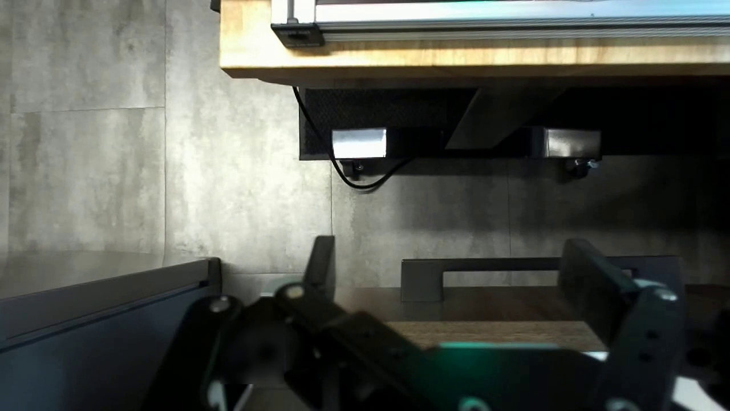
Find the depth of pixel (x=84, y=136). Use meters.
1.154
What distance is pixel (x=351, y=85) from the camera at? Use meters.
0.430
Tell me how far into the scene pixel (x=31, y=338) sits, measured from the camera. Use meters.
0.543
What depth does the camera see pixel (x=228, y=266) at? Use meters.
1.108
Give me the range from the camera to pixel (x=130, y=188). Use meters.
1.136
For my depth test, please say which of pixel (x=133, y=324) and pixel (x=412, y=317) is the farther object.
pixel (x=133, y=324)
Distance between pixel (x=412, y=317) and pixel (x=228, y=266) please
Use meters.
0.922
